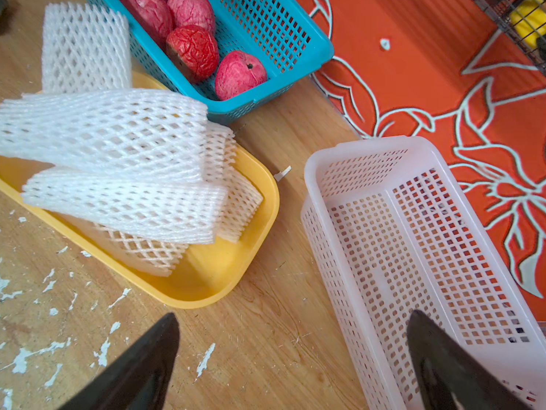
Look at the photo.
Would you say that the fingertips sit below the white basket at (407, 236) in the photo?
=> Yes.
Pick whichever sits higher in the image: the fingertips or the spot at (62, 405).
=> The fingertips are higher in the image.
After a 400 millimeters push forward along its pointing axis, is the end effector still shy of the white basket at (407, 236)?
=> no
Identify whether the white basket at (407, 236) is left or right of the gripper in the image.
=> I'm going with right.
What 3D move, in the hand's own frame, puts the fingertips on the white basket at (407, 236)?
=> Shift 198 millimeters right, 186 millimeters down and 293 millimeters forward.
